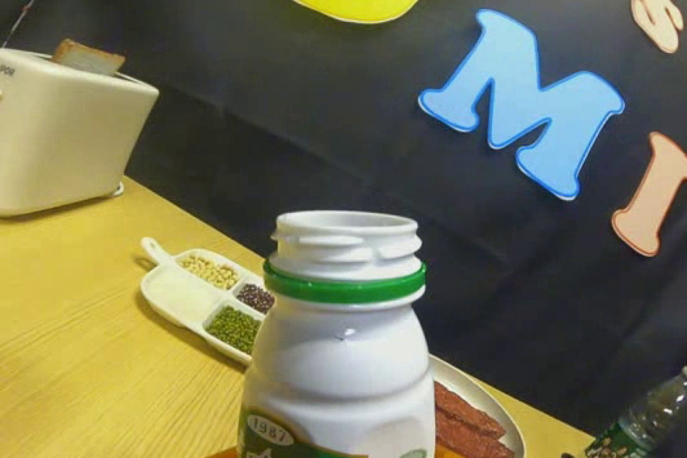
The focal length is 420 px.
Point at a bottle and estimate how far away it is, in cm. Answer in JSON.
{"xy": [338, 379], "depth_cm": 9.2}
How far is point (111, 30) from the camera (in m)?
0.62
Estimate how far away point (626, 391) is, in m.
0.79
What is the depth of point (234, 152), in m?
0.71
